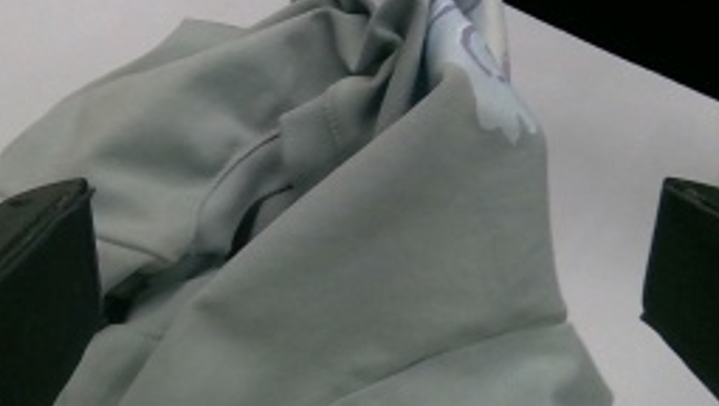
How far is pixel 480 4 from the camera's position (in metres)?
0.18

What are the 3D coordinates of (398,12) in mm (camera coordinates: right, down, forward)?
(11, -53, 169)

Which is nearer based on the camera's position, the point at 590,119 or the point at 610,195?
the point at 610,195

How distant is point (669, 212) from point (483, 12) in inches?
4.34

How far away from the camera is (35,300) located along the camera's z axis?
0.212 ft

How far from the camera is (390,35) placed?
17.1cm

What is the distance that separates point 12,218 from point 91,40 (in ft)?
1.07

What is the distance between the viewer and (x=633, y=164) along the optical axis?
1.295ft

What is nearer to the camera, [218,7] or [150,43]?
[150,43]

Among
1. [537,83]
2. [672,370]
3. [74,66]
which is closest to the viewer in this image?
[672,370]

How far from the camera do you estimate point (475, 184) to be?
160 millimetres

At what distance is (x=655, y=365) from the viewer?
0.28 m

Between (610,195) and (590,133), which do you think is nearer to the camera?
(610,195)

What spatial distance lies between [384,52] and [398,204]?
48mm

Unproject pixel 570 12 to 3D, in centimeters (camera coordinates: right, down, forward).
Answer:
(27.7, -25.2, 81.7)

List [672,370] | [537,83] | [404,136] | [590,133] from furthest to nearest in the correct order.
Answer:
[537,83]
[590,133]
[672,370]
[404,136]

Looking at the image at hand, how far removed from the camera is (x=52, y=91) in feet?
1.02

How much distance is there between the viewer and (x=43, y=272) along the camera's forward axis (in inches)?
2.63

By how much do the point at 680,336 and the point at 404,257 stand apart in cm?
7.8

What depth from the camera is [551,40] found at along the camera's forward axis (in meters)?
0.51

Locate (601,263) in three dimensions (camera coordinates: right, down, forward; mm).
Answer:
(120, 30, 318)

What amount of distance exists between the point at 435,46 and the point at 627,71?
0.39 m
